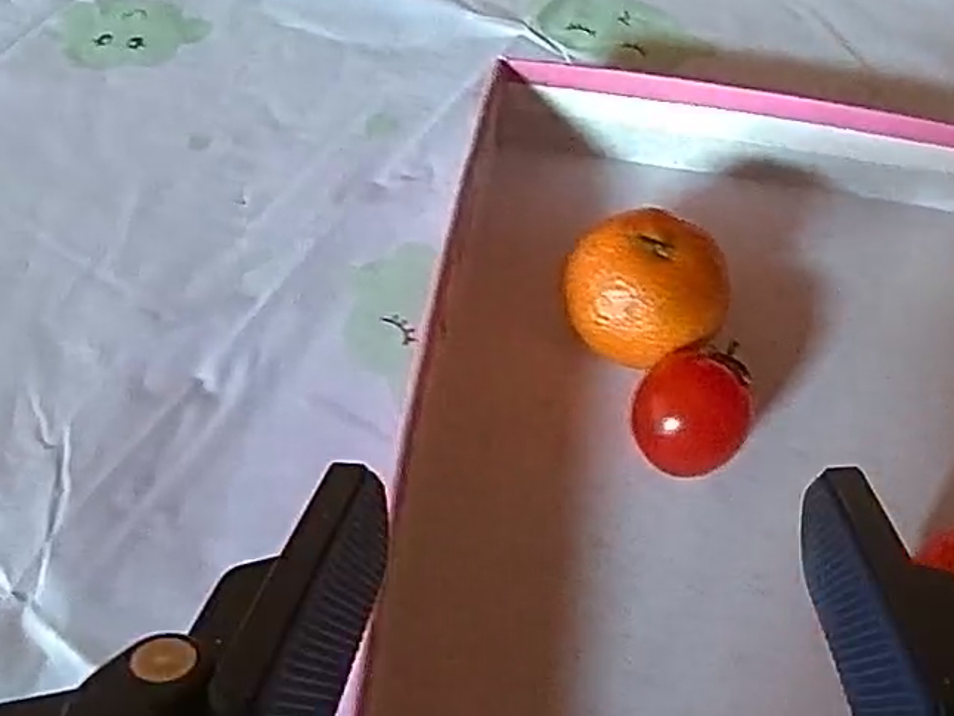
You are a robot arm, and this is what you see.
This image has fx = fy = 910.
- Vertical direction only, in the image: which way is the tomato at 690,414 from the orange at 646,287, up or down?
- Down.
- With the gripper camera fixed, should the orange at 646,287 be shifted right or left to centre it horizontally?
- Left.
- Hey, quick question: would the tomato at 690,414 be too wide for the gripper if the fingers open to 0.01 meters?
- Yes.
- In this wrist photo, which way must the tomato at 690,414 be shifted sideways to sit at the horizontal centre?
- Left.
